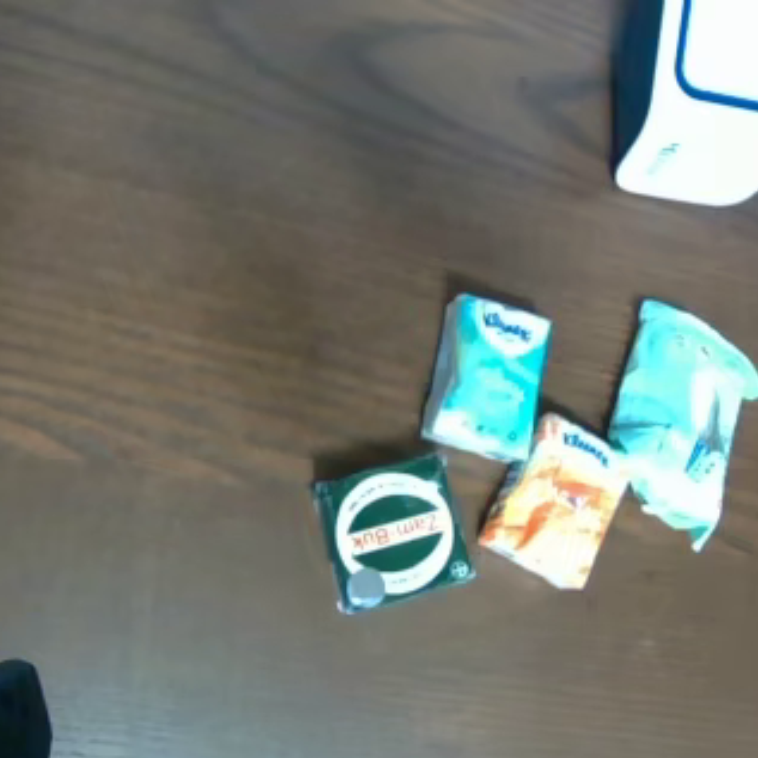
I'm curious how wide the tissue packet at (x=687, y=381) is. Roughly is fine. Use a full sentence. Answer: Width-wise, the tissue packet at (x=687, y=381) comes in at 6 cm.
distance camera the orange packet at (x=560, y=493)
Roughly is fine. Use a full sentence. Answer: The estimated depth of the orange packet at (x=560, y=493) from the camera is 38 cm.
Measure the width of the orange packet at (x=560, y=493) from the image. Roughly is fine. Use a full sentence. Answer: Edge to edge, the orange packet at (x=560, y=493) spans 5 cm.
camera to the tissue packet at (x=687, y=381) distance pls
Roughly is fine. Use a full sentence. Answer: Measured from the camera, the tissue packet at (x=687, y=381) is 40 cm away.
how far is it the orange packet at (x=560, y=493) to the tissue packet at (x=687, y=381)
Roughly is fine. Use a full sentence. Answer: The distance of the orange packet at (x=560, y=493) from the tissue packet at (x=687, y=381) is about 9 cm.
